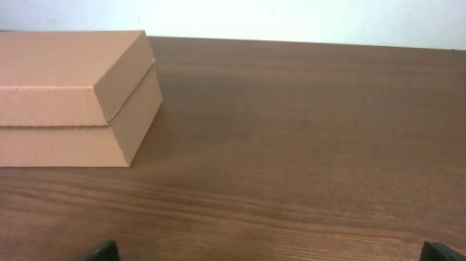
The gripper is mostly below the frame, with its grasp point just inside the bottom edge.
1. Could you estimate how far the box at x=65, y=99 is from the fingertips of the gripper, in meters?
~0.270 m.
